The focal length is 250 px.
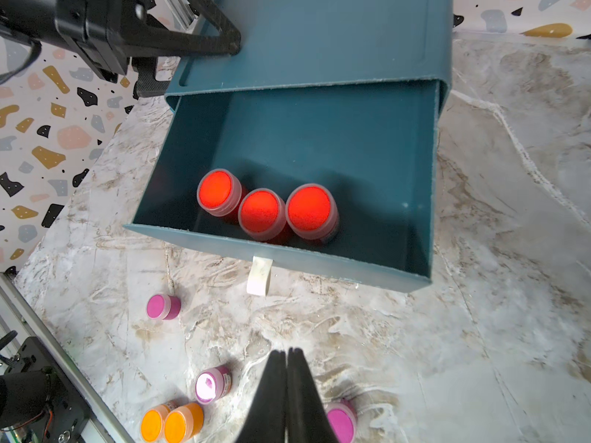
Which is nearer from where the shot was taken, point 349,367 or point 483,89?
point 349,367

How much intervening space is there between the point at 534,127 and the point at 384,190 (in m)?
0.291

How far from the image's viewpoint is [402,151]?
0.188 meters

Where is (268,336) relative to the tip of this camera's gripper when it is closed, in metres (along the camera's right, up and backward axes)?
(-0.033, -0.089, -0.228)

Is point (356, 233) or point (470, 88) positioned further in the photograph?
point (470, 88)

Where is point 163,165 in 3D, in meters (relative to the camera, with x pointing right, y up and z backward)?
(-0.100, 0.040, -0.185)

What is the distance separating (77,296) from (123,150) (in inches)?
11.44

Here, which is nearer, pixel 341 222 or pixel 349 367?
pixel 341 222

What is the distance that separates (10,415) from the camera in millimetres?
321

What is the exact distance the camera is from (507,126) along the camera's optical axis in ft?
1.096

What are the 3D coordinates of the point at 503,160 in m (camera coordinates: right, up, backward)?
(0.261, 0.072, -0.321)

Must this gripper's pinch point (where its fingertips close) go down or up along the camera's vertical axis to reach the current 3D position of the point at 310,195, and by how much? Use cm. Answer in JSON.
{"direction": "up", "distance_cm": 6.6}

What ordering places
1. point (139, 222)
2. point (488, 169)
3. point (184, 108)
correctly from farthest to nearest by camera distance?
point (488, 169), point (184, 108), point (139, 222)

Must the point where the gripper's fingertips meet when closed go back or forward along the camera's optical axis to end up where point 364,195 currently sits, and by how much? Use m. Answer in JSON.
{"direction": "forward", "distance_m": 0.092}

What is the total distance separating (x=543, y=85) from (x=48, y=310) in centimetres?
84.8

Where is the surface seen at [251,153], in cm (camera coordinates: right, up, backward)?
(-4.0, 5.9, -22.6)

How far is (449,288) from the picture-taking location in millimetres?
290

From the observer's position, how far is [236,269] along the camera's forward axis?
0.367 metres

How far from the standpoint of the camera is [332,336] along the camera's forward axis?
0.304 metres

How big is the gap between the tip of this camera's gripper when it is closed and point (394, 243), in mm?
111

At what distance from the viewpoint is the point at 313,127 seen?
215 mm

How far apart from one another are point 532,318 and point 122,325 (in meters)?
0.536

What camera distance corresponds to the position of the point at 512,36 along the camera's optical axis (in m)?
0.385

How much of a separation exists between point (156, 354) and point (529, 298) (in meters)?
0.467

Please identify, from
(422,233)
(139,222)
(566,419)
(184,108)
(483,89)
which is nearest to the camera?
(422,233)

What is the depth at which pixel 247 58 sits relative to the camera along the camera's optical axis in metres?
0.176

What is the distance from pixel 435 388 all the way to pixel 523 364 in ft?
0.280
